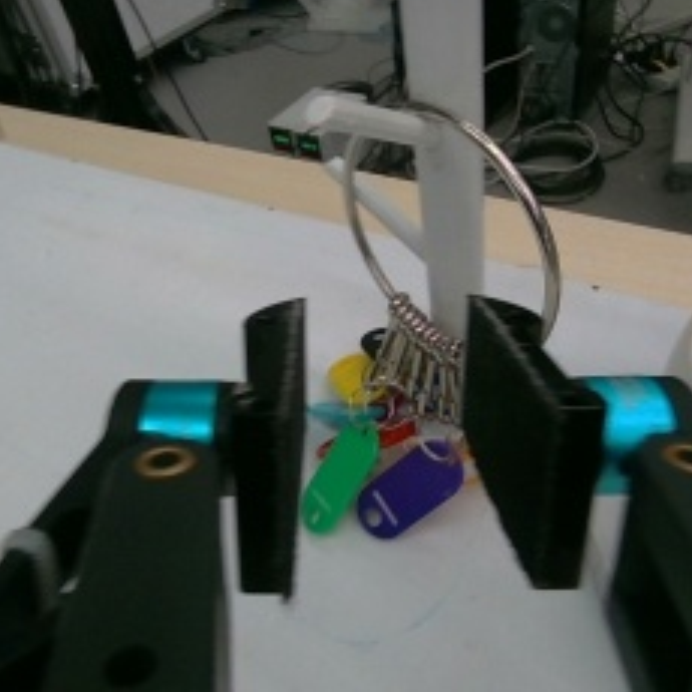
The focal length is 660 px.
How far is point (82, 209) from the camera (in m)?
0.456
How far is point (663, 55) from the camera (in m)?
1.728
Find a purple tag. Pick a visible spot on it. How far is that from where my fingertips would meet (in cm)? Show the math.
Where the fingertips would meet: pixel (369, 368), depth ≈ 11.2 cm
Purple tag: pixel (422, 479), depth ≈ 23.9 cm
Ahead = object depth - fingertip depth = 23.9 - 11.2 = 12.7 cm
Right of the fingertips ≈ 2.9 cm
Down from the fingertips ≈ 4.8 cm
Total distance = √(ahead² + right² + down²) = √(12.7² + 2.9² + 4.8²) = 13.9 cm
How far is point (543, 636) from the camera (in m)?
0.212
